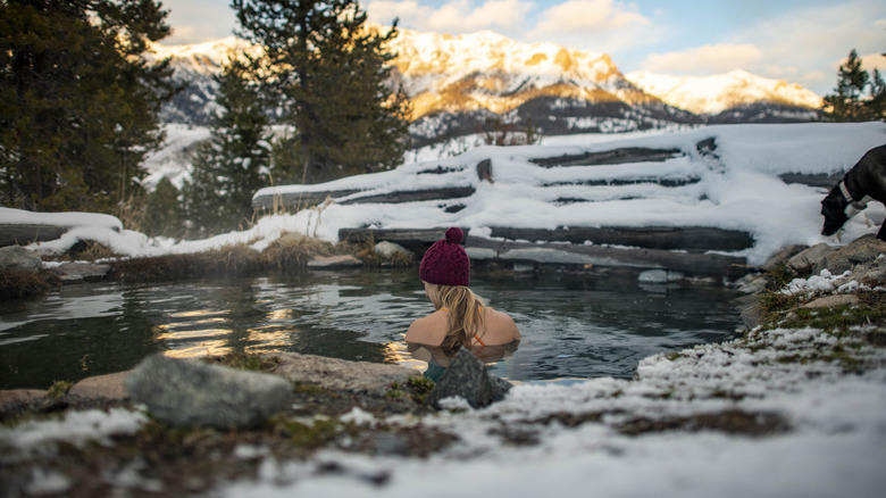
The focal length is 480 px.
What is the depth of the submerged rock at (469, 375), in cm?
215.2
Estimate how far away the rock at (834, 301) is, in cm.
322.7
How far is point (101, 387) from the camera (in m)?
2.418
